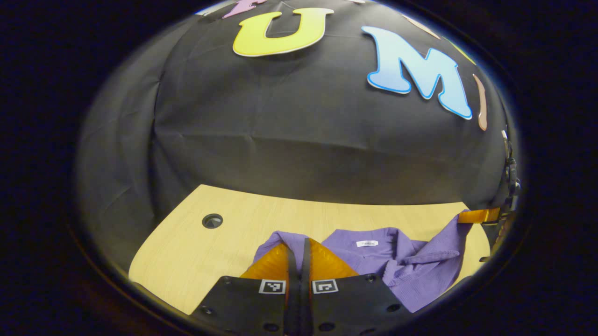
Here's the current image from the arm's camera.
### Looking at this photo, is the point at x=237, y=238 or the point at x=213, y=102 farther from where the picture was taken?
the point at x=213, y=102

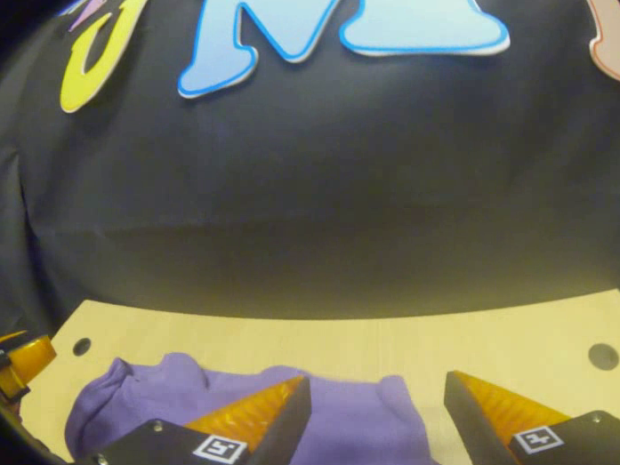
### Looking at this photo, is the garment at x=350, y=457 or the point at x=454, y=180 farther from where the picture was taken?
the point at x=454, y=180

